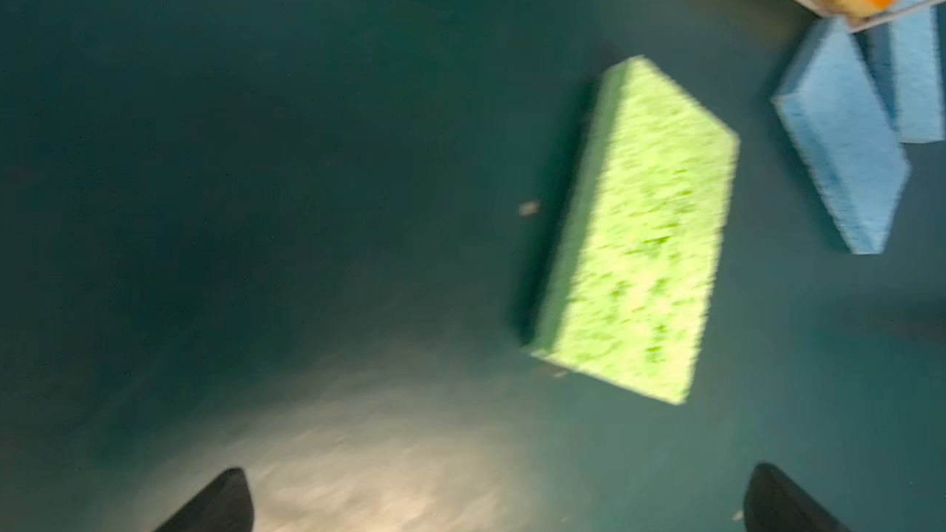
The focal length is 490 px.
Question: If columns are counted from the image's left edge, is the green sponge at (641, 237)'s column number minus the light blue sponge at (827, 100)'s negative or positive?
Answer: negative

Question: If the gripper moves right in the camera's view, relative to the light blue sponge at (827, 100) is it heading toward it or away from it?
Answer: toward it

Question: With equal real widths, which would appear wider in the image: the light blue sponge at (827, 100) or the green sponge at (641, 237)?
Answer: the green sponge

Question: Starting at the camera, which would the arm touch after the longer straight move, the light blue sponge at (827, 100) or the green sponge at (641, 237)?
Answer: the light blue sponge

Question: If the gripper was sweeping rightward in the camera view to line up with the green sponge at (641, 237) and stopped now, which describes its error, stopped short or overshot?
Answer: stopped short

